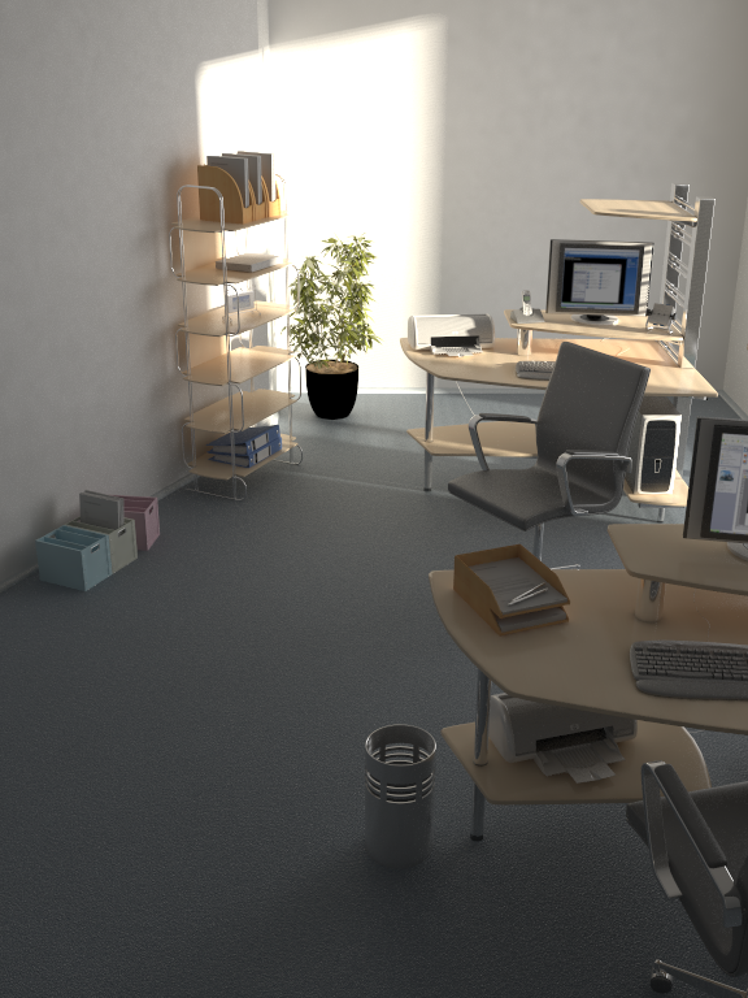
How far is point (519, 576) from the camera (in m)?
3.361
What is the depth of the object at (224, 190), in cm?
560.0
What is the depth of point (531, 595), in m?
3.304
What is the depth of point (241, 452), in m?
6.125
